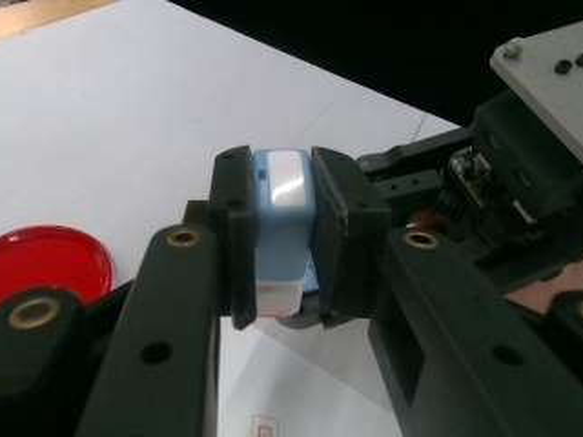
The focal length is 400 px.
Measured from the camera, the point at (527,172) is 13.8 cm away.
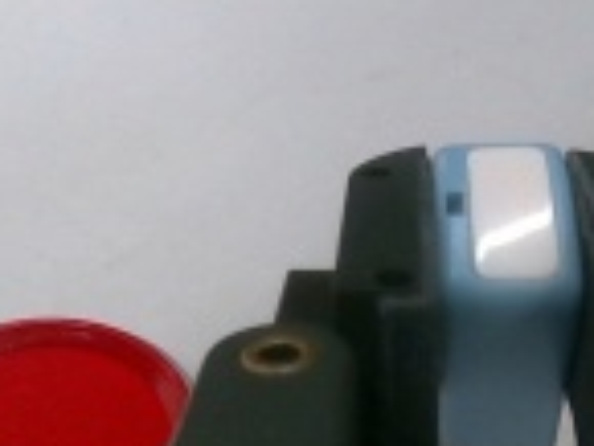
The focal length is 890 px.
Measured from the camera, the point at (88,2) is 37.0 cm away.
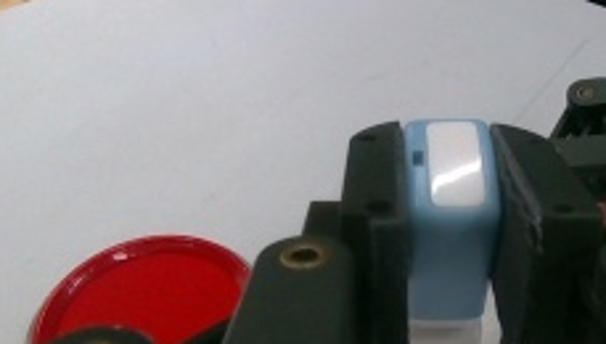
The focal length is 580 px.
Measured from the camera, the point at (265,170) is 28.3 cm away.
